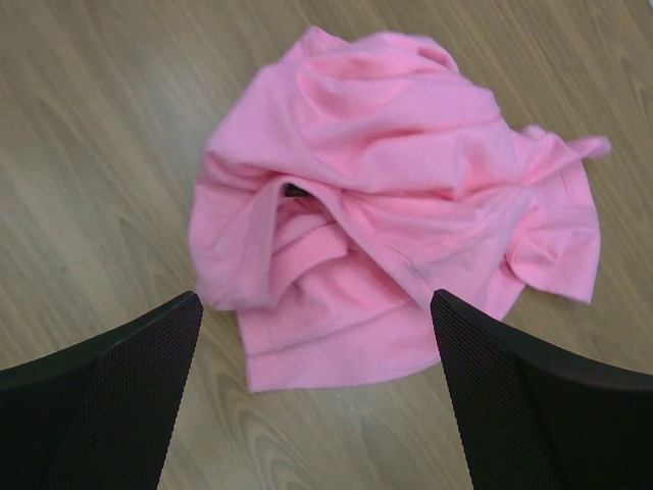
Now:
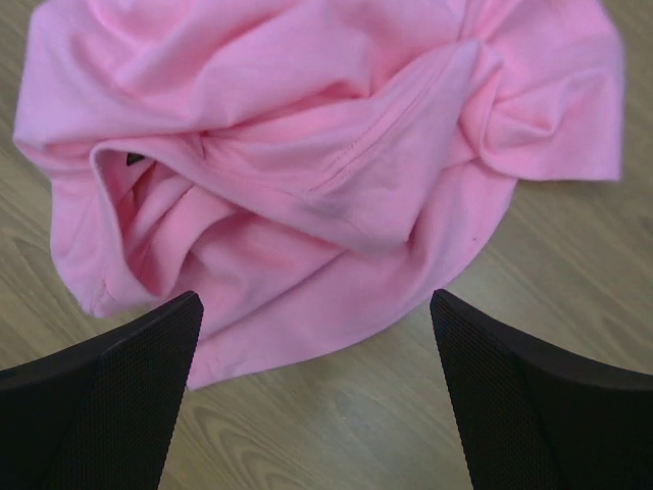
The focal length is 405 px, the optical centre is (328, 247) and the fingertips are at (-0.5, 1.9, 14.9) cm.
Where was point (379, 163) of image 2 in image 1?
[468, 251]
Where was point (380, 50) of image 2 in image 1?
[471, 174]
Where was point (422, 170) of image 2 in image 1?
[491, 264]
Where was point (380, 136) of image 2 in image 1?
[477, 233]
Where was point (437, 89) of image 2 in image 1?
[510, 214]
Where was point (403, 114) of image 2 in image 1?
[490, 224]
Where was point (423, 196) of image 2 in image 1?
[483, 282]
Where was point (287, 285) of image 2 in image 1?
[357, 321]
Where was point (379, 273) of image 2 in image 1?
[419, 328]
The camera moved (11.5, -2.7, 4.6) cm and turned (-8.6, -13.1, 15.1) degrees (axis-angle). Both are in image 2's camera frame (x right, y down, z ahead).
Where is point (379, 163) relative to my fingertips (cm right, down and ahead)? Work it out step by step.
Match in image 1: (468, 251)
Lens distortion: small
With the camera's turn undone = (468, 251) rotated by (8.6, 13.1, -15.1) degrees = (572, 132)
Parallax in x = 572 − 379 = 193 px
Pixels from centre = 572 − 328 = 244 px
Depth = (focal length × move right − pixels from centre × move ahead) ÷ parallax = (405 × 11.5 − 244 × 4.6) ÷ 193 = (4657.5 − 1122.4) ÷ 193 = 3535.1 ÷ 193 = 18.3 cm
Right of the camera = (x − centre x) × depth ÷ focal length = (379 − 328) × 18.3 ÷ 405 = 2.3 cm
Down from the camera = (y − centre y) × depth ÷ focal length = (163 − 247) × 18.3 ÷ 405 = -3.8 cm
From the fingertips = (right, down, depth) − fingertips = (2.3, -3.8, 18.3) − (-0.5, 1.9, 14.9) = (2.8, -5.7, 3.4) cm
If I closed now, would that point be between the fingertips? no
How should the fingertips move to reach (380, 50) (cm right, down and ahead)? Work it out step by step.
Match in image 1: (471, 174)
Lens distortion: small
With the camera's turn undone = (471, 174) rotated by (8.6, 13.1, -15.1) degrees = (558, 42)
Parallax in x = 558 − 380 = 178 px
Pixels from centre = 558 − 328 = 230 px
Depth = (focal length × move right − pixels from centre × move ahead) ÷ parallax = (405 × 11.5 − 230 × 4.6) ÷ 178 = (4657.5 − 1058) ÷ 178 = 3599.5 ÷ 178 = 20.2 cm
Right of the camera = (x − centre x) × depth ÷ focal length = (380 − 328) × 20.2 ÷ 405 = 2.6 cm
Down from the camera = (y − centre y) × depth ÷ focal length = (50 − 247) × 20.2 ÷ 405 = -9.8 cm
From the fingertips = (right, down, depth) − fingertips = (2.6, -9.8, 20.2) − (-0.5, 1.9, 14.9) = (3.1, -11.7, 5.3) cm
If I closed now, would that point be between the fingertips? no
